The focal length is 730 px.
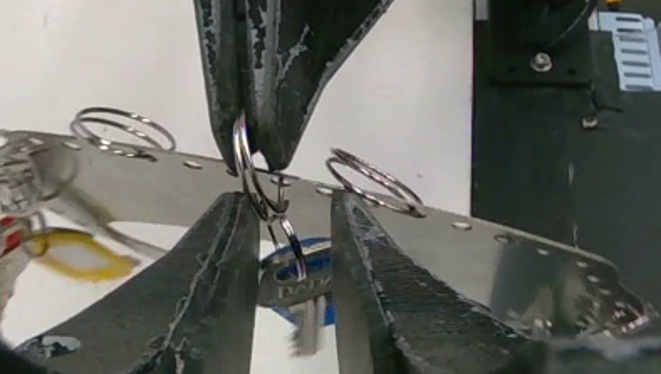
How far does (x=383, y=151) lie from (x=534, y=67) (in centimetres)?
12.1

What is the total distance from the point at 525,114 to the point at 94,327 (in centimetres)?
44.6

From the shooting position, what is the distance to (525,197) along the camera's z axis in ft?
1.522

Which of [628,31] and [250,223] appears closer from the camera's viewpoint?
[250,223]

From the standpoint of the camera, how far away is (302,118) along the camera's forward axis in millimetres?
156

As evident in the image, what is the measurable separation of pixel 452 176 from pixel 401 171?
0.032m

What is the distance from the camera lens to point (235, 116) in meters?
0.140

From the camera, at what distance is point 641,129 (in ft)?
1.569

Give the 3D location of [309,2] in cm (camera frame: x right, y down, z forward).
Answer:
(-0.5, -4.3, 16.7)

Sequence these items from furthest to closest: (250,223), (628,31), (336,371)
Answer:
(628,31), (336,371), (250,223)

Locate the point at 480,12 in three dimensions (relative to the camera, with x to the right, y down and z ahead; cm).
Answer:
(11.2, -13.1, 53.9)

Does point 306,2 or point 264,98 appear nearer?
point 264,98

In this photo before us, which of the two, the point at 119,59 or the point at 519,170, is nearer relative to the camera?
the point at 519,170

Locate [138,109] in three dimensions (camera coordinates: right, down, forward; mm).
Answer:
(-140, -56, 522)

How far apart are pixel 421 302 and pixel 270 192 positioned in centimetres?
6.3

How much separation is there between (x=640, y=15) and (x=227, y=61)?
1.541 feet

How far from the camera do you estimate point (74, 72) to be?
0.545 metres

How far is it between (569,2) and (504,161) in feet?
0.451

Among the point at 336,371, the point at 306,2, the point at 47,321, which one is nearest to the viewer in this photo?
the point at 306,2

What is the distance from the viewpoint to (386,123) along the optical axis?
500mm

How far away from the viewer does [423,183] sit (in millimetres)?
475

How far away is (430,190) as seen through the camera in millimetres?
472

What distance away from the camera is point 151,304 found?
0.089 metres
